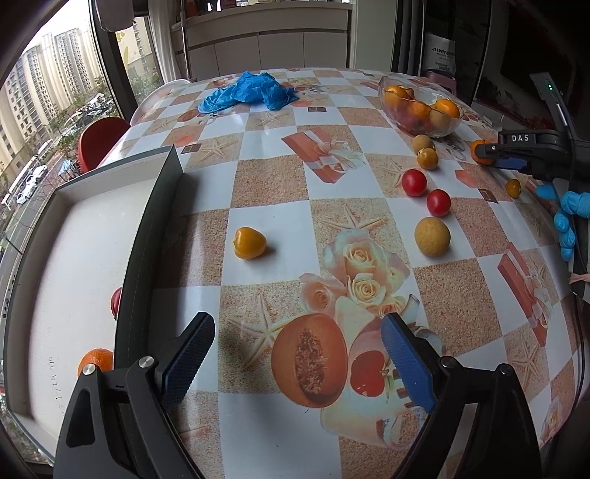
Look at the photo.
On the horizontal interval spanning the centers of the red fruit at pixel (x=437, y=200) and the small yellow fruit at pixel (x=249, y=241), which end, left or right, is the small yellow fruit at pixel (x=249, y=241) at?
left
Moving the center of a region of interest from the small yellow fruit at pixel (x=249, y=241) over to the red fruit at pixel (x=437, y=200), is the horizontal move to the right or left?
right
